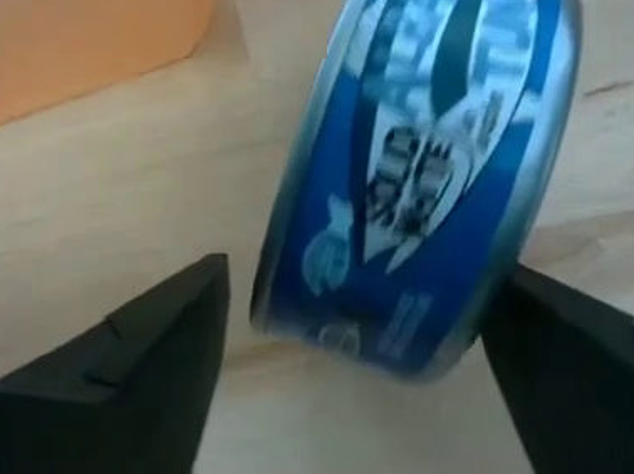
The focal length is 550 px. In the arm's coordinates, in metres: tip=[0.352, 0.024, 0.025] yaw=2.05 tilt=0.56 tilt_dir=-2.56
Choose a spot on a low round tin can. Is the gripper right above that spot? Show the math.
Low round tin can: at (421, 164)
Where the gripper would land: (355, 272)
Gap right in the image ≈ 0.009 m
Gap up in the image ≈ 0.013 m
Image right, in the arm's axes = (cos(yaw), sin(yaw)) = (cos(2.05), sin(2.05)) = (-0.461, 0.887)
Image up, in the arm's axes = (-sin(yaw), cos(yaw)) = (-0.887, -0.461)
Move = gap right · image right + gap up · image up = 0.009 · (-0.461, 0.887) + 0.013 · (-0.887, -0.461) = (-0.016, 0.002) m
Goal = tip + move = (0.352, 0.024) + (-0.016, 0.002) = (0.336, 0.026) m
Length of the move = √((-0.016)² + 0.002²) = 0.016 m
Lined up (within 0.02 m)? 0.016 < 0.02, so yes
